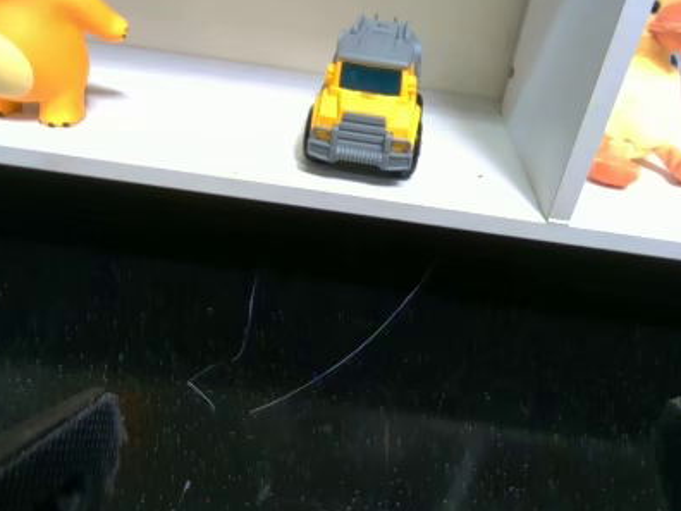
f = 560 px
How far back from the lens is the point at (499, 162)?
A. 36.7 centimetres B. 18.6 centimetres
A. 36.7 centimetres
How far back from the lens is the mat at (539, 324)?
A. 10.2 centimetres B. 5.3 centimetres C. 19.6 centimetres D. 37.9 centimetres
D. 37.9 centimetres
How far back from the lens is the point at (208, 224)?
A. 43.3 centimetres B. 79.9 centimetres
A. 43.3 centimetres
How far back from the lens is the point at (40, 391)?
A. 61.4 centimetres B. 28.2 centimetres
B. 28.2 centimetres
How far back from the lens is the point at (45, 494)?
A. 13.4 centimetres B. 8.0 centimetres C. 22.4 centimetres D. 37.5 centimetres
B. 8.0 centimetres
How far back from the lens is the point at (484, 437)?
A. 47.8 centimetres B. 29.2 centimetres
B. 29.2 centimetres
